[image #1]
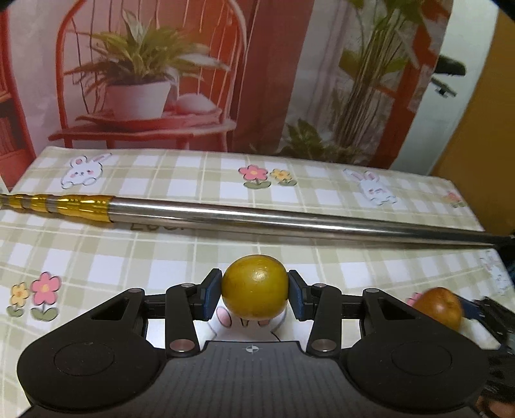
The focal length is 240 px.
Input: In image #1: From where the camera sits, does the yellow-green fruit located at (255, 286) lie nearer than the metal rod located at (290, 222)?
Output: Yes
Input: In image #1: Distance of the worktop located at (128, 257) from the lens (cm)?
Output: Maybe 20.8 centimeters.
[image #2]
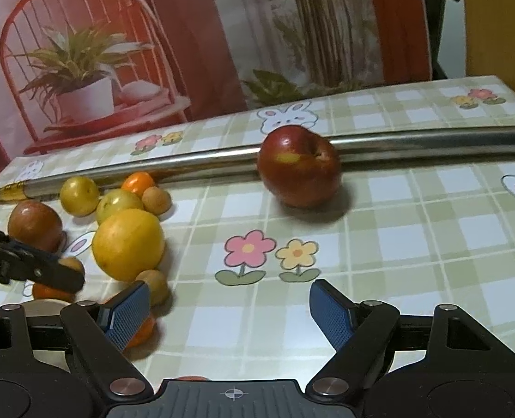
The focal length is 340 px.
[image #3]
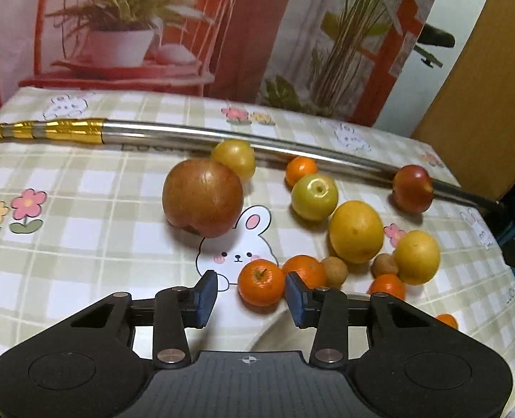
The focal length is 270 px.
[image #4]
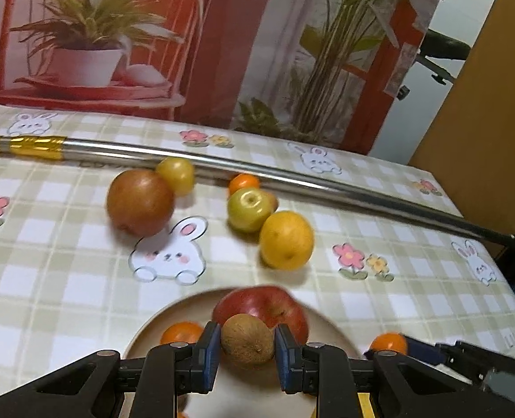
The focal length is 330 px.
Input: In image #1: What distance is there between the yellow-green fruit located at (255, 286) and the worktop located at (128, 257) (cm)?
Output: Just about 14.7 centimeters.
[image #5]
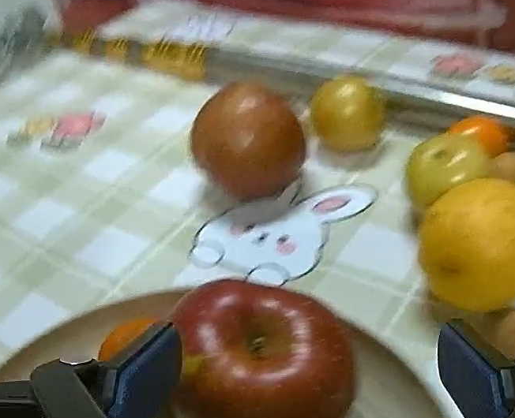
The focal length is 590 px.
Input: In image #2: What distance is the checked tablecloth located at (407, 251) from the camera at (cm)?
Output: I'd estimate 22.7 centimeters.
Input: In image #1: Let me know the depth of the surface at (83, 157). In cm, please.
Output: The surface at (83, 157) sits about 31.1 centimeters away.
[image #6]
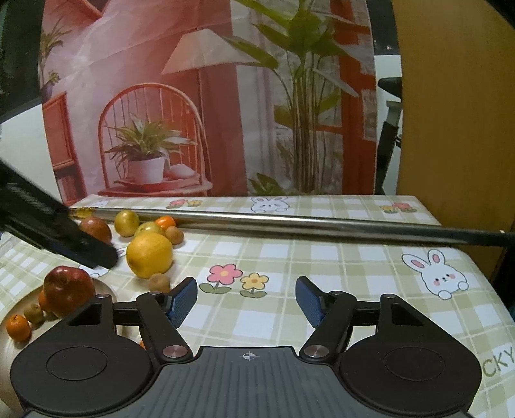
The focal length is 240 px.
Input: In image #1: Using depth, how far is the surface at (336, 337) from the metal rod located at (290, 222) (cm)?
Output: Around 18.3 centimeters, point to point.
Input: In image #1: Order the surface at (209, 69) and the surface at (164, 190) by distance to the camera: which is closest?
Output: The surface at (164, 190) sits closer.
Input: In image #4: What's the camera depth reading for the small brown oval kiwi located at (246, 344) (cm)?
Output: Around 13.3 centimeters.
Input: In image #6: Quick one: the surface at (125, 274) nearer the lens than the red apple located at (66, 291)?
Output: No
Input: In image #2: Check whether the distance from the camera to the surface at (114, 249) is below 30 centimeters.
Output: Yes
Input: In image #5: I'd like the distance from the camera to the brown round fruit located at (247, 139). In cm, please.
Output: 30.7 centimeters.
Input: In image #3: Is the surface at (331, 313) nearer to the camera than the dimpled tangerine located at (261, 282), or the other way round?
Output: The nearer one is the surface at (331, 313).
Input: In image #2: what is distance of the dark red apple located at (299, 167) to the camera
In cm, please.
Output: Depth: 25.0 centimeters.
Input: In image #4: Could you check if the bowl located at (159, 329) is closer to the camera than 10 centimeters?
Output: No
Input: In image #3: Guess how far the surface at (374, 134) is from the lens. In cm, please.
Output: I'd say 49.1 centimeters.
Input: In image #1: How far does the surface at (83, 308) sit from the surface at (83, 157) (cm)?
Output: They're about 26.2 centimeters apart.
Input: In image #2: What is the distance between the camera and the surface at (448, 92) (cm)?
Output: Its depth is about 38.9 centimeters.
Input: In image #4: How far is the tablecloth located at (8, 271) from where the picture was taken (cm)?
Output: About 22.9 centimeters from the camera.
